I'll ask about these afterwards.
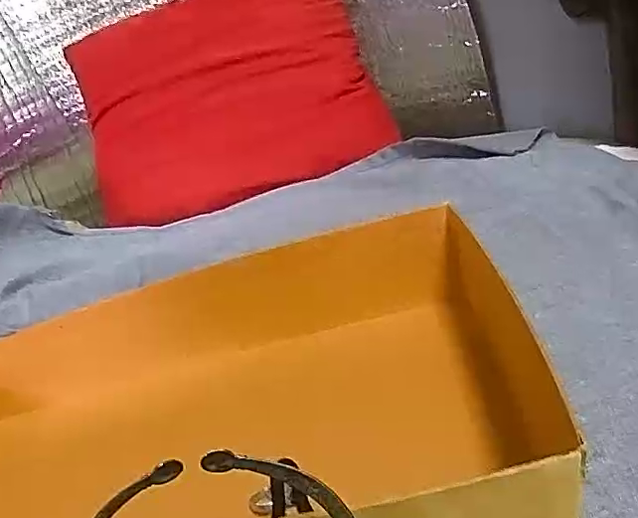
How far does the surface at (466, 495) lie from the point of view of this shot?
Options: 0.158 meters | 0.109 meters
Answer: 0.158 meters
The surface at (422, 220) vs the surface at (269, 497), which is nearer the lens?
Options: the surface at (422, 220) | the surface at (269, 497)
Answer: the surface at (269, 497)
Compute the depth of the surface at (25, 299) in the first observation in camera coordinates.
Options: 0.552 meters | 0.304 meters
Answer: 0.552 meters
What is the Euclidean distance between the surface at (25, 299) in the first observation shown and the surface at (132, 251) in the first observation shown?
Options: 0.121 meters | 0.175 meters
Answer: 0.121 meters
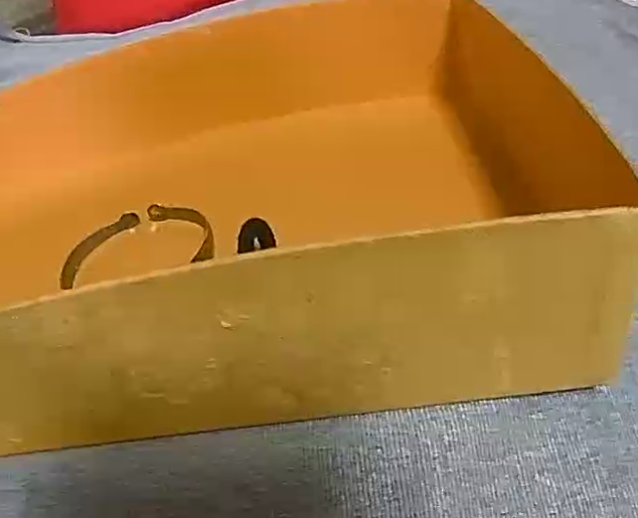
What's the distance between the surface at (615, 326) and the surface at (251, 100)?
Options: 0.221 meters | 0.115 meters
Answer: 0.221 meters
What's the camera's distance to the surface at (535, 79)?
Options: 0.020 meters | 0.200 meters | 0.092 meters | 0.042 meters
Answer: 0.200 meters
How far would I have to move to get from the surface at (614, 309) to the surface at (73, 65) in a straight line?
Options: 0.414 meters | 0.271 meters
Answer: 0.271 meters
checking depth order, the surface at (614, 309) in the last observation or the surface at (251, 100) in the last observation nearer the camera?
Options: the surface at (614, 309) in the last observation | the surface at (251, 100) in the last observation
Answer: the surface at (614, 309) in the last observation
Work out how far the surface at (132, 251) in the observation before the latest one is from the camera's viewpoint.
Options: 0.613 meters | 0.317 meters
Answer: 0.613 meters
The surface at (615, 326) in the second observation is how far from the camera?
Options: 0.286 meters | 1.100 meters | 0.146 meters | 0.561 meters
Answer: 0.146 meters
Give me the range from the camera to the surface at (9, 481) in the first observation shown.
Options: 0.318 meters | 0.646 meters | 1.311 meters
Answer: 0.318 meters
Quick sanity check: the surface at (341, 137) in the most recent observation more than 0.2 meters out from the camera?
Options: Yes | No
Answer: Yes
